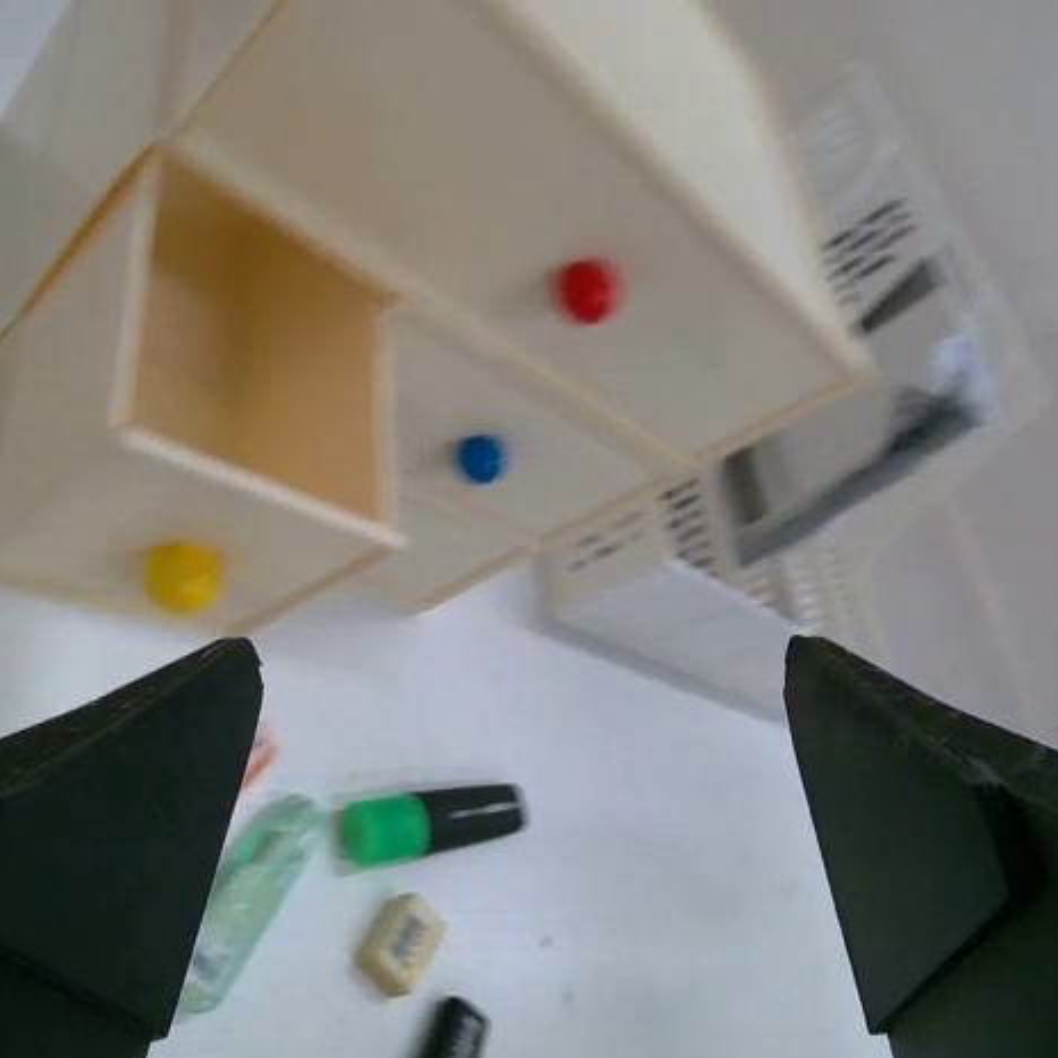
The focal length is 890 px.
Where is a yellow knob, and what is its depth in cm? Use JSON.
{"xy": [183, 569], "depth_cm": 21.3}
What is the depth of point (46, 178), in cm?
27.6
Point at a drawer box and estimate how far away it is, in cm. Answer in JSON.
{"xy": [203, 387], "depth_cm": 29.0}
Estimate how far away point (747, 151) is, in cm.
33.0
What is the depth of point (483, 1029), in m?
0.363
